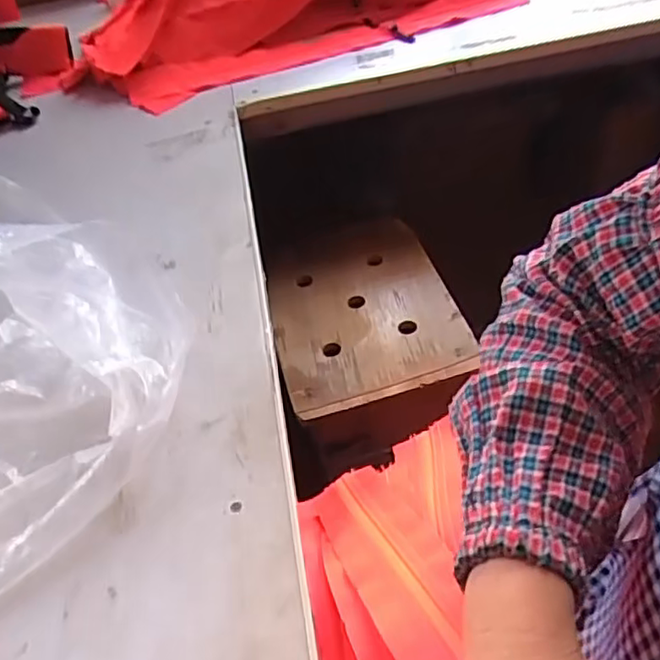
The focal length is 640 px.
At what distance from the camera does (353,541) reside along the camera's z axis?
44.5 centimetres

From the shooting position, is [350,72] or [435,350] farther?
[350,72]

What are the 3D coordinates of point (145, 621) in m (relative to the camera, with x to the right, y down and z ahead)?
(-0.124, 0.196, 0.422)

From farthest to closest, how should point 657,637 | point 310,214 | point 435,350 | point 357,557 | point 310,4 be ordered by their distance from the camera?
point 310,214, point 310,4, point 435,350, point 357,557, point 657,637

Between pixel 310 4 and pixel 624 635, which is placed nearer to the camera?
pixel 624 635

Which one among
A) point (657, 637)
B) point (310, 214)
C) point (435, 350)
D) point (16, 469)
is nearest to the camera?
point (657, 637)

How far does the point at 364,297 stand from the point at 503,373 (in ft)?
1.970

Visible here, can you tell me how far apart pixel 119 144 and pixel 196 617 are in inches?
28.38

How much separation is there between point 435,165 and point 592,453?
92.4 centimetres

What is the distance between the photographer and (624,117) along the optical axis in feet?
3.822

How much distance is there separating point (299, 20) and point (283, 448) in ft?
2.724

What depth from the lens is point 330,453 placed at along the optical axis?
2.708ft

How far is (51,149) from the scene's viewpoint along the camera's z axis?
980mm

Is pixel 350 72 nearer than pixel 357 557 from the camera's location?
No

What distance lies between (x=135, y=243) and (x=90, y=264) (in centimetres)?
5.1

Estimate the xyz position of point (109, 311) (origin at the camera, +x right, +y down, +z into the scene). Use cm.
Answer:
(-20.3, -1.6, 60.7)

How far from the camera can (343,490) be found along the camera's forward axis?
1.754ft

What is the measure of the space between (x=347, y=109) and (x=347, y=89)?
0.108 feet

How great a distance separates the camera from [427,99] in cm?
101.0

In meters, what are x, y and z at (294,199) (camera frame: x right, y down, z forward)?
(-0.060, -0.229, 1.155)

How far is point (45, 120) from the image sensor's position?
3.308ft

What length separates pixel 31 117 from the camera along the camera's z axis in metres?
1.006

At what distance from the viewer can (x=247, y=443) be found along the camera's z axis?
518mm
